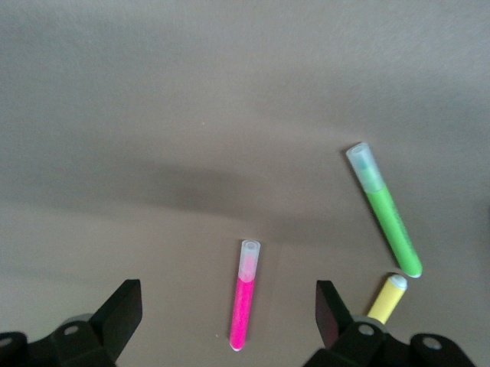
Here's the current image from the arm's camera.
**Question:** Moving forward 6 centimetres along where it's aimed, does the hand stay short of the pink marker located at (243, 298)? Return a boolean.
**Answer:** true

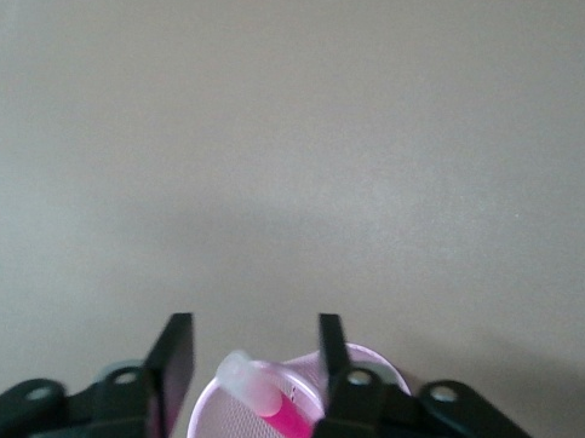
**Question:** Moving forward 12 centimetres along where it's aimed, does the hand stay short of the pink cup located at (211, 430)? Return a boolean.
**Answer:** false

